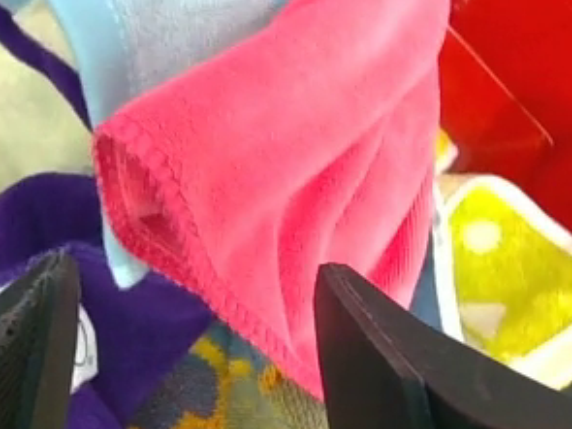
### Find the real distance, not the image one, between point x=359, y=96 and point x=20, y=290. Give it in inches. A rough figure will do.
4

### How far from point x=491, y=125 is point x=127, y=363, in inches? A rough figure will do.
9

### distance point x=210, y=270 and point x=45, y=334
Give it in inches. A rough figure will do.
2

